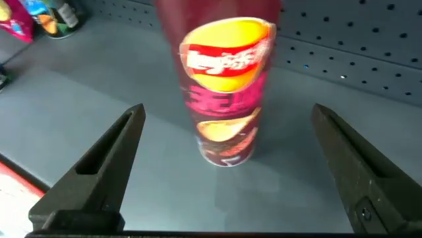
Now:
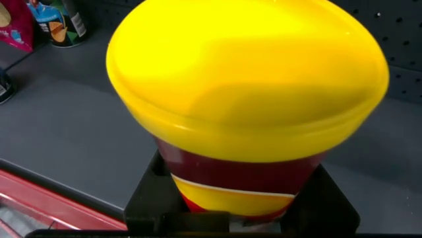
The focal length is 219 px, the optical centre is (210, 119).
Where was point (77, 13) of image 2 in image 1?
[65, 4]
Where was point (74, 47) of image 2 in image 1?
[67, 37]
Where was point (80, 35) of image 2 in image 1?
[70, 25]
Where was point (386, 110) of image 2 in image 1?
[378, 114]
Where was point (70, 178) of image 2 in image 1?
[35, 165]
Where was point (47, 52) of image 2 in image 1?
[44, 43]
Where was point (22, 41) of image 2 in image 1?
[22, 33]
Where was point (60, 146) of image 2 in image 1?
[35, 135]
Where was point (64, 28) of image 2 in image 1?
[54, 20]
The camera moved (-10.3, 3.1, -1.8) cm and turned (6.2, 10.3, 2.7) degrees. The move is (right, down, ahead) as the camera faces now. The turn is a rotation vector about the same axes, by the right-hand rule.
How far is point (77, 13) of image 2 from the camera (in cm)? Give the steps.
Same point in image 1: (65, 4)
Lens distortion: small
Without the rotation = (65, 4) rotated by (-6.2, -10.3, -2.7) degrees = (5, 27)
Disparity in x = 5 − 77 = -72 px
Pixels from centre = 5 − 210 = -205 px
Depth = (focal length × move right − pixels from centre × move ahead) / disparity = (219 × (-10.3) − (-205) × (-1.8)) / (-72) = (-2255.7 − 369) / (-72) = -2624.7 / (-72) = 36.5 cm
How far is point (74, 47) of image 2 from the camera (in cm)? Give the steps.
Same point in image 1: (67, 37)
Lens distortion: small
Without the rotation = (67, 37) rotated by (-6.2, -10.3, -2.7) degrees = (6, 61)
Disparity in x = 6 − 74 = -68 px
Pixels from centre = 6 − 210 = -204 px
Depth = (focal length × move right − pixels from centre × move ahead) / disparity = (219 × (-10.3) − (-204) × (-1.8)) / (-68) = (-2255.7 − 367.2) / (-68) = -2622.9 / (-68) = 38.6 cm
